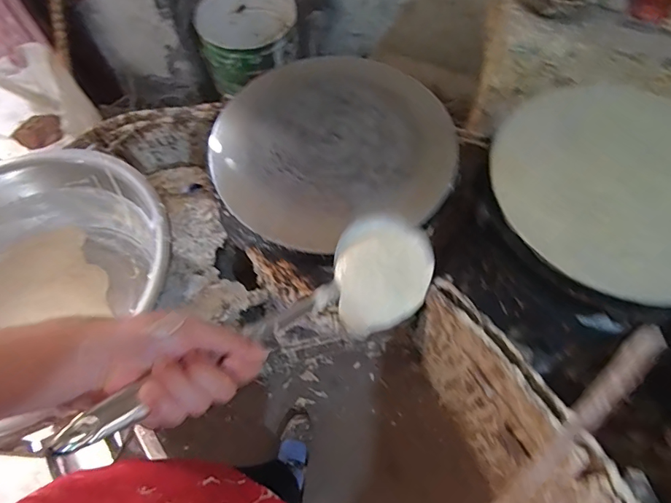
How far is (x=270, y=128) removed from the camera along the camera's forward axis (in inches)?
28.78

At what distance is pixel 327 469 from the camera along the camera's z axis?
129.7 cm

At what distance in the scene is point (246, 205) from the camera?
668 millimetres

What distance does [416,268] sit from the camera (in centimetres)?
43.5

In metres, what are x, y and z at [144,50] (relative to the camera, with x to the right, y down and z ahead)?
(-0.717, -0.752, 1.671)

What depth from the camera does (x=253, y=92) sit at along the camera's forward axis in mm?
764

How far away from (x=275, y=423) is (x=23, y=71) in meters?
1.152

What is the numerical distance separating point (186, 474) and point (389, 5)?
1.577 m

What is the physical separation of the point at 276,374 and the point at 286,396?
0.076m

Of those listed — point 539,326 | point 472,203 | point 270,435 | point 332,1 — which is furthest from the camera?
point 332,1

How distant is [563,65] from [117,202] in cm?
90.8

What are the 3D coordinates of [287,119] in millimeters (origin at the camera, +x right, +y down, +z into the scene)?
(-79, -217, 736)

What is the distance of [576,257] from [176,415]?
21.33 inches

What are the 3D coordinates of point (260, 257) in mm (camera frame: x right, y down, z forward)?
(-132, 11, 781)

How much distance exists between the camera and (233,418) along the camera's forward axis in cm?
136.0

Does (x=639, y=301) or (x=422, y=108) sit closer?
(x=639, y=301)

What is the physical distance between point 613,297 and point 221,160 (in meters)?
0.592

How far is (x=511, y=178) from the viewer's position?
0.675m

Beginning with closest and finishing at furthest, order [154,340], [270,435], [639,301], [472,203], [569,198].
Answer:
1. [154,340]
2. [639,301]
3. [569,198]
4. [472,203]
5. [270,435]

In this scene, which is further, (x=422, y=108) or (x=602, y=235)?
(x=422, y=108)

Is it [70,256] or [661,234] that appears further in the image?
[70,256]

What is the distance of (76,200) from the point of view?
3.022 ft

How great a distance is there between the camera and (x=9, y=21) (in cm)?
149.5
